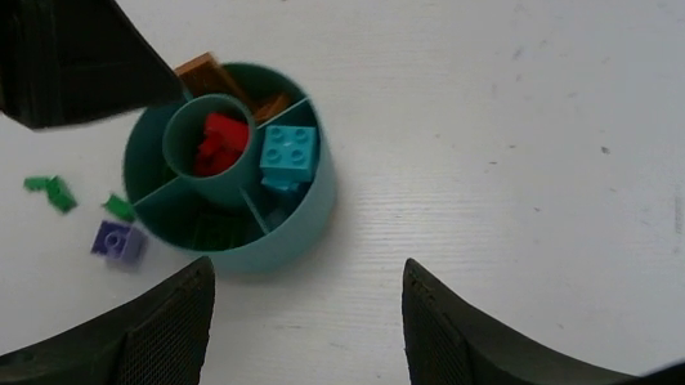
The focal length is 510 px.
[request] When the brown lego at (202, 74) is pulled away from the small green lego at (59, 193), which side of the brown lego at (202, 74) goes first, left or right?
[reply] right
[request] After rotating the picture a whole turn, is the small green lego at (59, 193) on the right or left of the brown lego at (202, 74)?
[reply] left
[request] Suppose the purple lego at (119, 241) stays put and the gripper edges left from the camera's view. Does the gap between them shrink?
[reply] yes
[request] If the gripper moved left, as seen from its wrist camera, would that carry it toward the purple lego at (119, 241)?
[reply] yes
